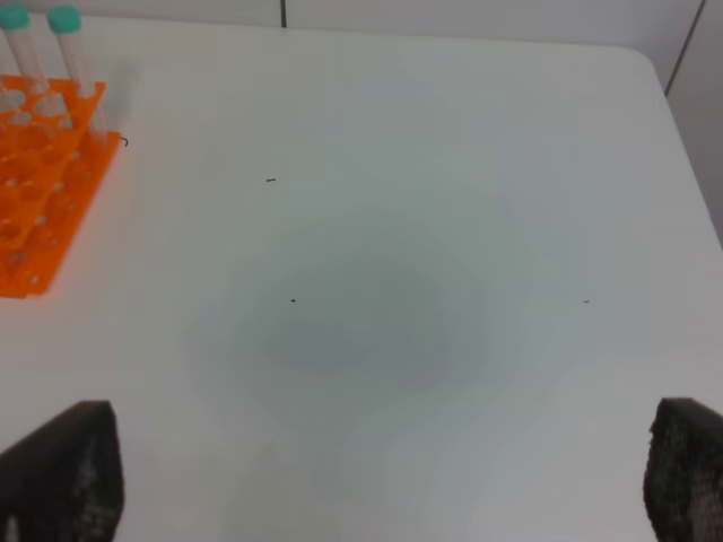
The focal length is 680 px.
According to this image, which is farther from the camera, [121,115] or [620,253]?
[121,115]

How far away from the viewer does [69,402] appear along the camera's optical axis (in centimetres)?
41.4

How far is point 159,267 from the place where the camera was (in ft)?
1.601

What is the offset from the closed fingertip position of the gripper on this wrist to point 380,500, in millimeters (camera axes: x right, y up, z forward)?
(7, -95, 260)

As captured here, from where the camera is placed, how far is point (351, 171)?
1.853 feet

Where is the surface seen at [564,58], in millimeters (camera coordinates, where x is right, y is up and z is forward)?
(206, 218, 689)

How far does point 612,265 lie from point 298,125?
11.35 inches

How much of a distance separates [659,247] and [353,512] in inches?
12.17

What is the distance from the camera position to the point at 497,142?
0.597 m

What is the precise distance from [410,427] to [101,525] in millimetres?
313

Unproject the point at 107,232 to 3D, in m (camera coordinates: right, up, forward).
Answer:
(-0.186, 0.032, 0.509)

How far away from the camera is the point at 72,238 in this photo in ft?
1.647

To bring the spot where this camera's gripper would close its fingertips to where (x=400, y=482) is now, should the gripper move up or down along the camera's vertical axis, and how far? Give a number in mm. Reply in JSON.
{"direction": "down", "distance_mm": 87}

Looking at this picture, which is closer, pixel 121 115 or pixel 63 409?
pixel 63 409

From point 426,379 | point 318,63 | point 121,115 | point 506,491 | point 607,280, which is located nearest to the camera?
point 506,491

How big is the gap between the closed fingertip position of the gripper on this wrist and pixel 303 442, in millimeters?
292

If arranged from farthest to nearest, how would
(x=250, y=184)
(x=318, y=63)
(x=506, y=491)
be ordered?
(x=318, y=63) > (x=250, y=184) > (x=506, y=491)

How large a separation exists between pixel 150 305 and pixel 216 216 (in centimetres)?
9.5

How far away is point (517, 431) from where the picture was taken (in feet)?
1.349

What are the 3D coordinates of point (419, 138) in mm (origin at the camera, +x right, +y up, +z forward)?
(53, 120, 597)

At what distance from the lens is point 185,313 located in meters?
0.461

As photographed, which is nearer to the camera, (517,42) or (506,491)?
(506,491)

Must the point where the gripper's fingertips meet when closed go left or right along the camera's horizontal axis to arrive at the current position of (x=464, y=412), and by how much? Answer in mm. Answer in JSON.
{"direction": "right", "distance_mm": 60}

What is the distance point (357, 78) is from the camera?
654mm

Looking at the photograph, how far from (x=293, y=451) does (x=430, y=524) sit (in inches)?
3.46

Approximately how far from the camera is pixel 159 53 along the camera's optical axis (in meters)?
0.670

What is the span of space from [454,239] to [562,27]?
1.046 ft
